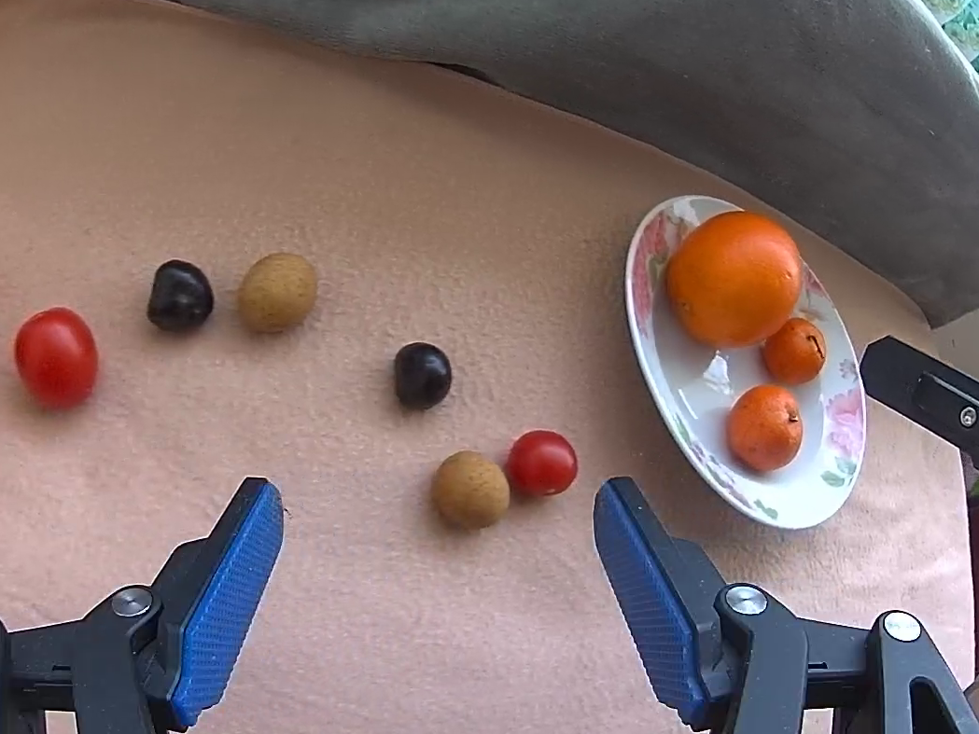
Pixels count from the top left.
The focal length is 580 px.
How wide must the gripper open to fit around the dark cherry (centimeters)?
Looks like 2.2 cm.
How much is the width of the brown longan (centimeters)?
I'd say 2.7 cm.
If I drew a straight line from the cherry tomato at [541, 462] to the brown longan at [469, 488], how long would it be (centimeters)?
That's roughly 3.1 cm.
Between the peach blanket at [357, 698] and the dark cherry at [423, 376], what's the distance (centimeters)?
Close to 11.4 cm.
